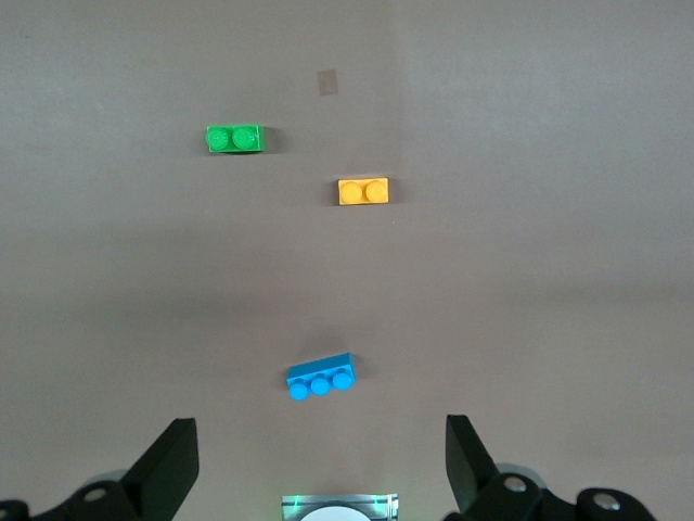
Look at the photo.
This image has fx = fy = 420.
After mirroring the image left-to-right, would the green two-stud brick at pixel (240,138) sit to the left or right of the orange-yellow two-stud yellow block at pixel (355,190)?
1) right 2) left

1) right

If the orange-yellow two-stud yellow block at pixel (355,190) were slid straight toward the green two-stud brick at pixel (240,138), would it move left or right across the image?
1) left 2) right

1) left

